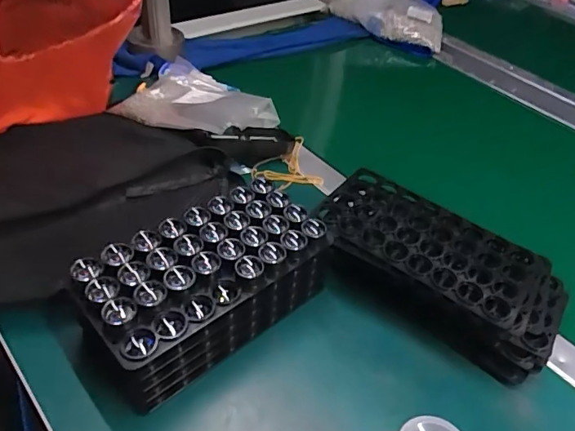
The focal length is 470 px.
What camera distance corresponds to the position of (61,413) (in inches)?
14.73

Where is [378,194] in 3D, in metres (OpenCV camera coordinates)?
(0.092, -0.021, 0.470)

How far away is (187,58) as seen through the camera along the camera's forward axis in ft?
2.361

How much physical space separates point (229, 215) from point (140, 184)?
13.0cm

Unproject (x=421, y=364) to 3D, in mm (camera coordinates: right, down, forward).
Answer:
(118, 131, 411)

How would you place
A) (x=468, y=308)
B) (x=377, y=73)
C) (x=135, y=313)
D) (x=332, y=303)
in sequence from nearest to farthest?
(x=135, y=313)
(x=468, y=308)
(x=332, y=303)
(x=377, y=73)

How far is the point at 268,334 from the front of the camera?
427mm

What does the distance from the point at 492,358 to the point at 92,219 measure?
39.2 centimetres

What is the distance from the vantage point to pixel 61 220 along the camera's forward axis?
18.51 inches

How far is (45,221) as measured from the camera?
467 mm

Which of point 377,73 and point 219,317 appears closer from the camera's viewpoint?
point 219,317

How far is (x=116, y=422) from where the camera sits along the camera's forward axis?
370mm

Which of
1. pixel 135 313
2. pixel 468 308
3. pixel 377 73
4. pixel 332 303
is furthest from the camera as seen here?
pixel 377 73

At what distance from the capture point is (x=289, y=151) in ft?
1.973

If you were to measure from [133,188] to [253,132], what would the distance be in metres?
0.188

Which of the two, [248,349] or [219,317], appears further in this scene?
[248,349]

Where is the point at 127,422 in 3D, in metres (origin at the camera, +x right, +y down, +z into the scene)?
(-0.119, 0.156, 0.370)

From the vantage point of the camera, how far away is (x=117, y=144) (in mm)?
540

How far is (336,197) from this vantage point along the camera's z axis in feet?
1.534

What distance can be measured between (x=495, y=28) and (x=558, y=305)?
0.959m

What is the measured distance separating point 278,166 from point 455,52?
514 millimetres

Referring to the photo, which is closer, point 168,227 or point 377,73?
point 168,227

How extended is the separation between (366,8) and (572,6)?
0.606m
